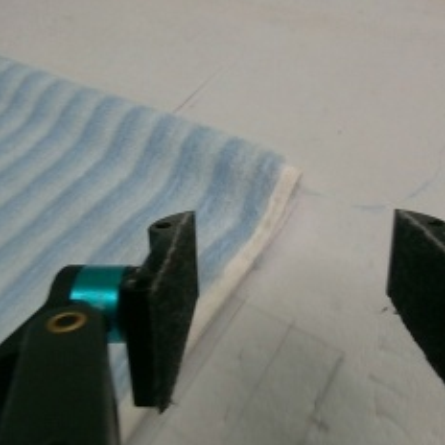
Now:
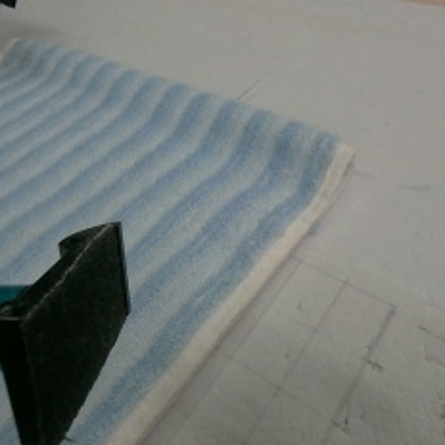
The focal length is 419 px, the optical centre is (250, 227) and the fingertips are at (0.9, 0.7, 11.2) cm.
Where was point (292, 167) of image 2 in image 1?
[233, 192]
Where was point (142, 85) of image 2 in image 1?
[71, 98]
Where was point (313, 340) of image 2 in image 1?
[254, 398]
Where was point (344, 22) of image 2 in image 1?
[295, 15]
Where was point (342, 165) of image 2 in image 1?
[286, 190]
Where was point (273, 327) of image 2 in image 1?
[210, 384]
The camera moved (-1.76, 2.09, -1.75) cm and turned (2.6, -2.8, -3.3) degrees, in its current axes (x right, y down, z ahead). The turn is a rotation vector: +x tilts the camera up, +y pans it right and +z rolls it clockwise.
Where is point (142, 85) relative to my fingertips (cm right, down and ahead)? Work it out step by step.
In image 1: (71, 98)
Lens distortion: small
With the camera's turn undone = (71, 98) rotated by (-2.6, 2.8, 3.3) degrees = (104, 112)
Parallax in x = 104 − 142 = -38 px
Pixels from centre = 104 − 250 = -146 px
Depth = (focal length × move right − pixels from centre × move ahead) / parallax = (419 × (-1.76) − (-146) × (-1.75)) / (-38) = (-737.44 − 255.5) / (-38) = -992.94 / (-38) = 26.1 cm
Right of the camera = (x − centre x) × depth / focal length = (142 − 250) × 26.1 / 419 = -6.7 cm
Down from the camera = (y − centre y) × depth / focal length = (85 − 227) × 26.1 / 419 = -8.8 cm
Offset = (right, down, depth) − fingertips = (-6.7, -8.8, 26.1) − (0.9, 0.7, 11.2) = (-7.6, -9.5, 14.9) cm
Is that point where the fingertips would close? no
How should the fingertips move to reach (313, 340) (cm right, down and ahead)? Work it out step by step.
In image 1: (254, 398)
Lens distortion: small
With the camera's turn undone = (254, 398) rotated by (-2.6, 2.8, 3.3) degrees = (264, 421)
Parallax in y = 421 − 340 = 81 px
Pixels from centre = 421 − 227 = 194 px
Depth = (focal length × move down − pixels from centre × move ahead) / parallax = (419 × 2.09 − 194 × (-1.75)) / 81 = (875.71 − (-339.5)) / 81 = 1215.21 / 81 = 15.0 cm
Right of the camera = (x − centre x) × depth / focal length = (313 − 250) × 15.0 / 419 = 2.3 cm
Down from the camera = (y − centre y) × depth / focal length = (340 − 227) × 15.0 / 419 = 4.0 cm
Offset = (right, down, depth) − fingertips = (2.3, 4.0, 15.0) − (0.9, 0.7, 11.2) = (1.4, 3.3, 3.8) cm
Is that point where the fingertips would close? no
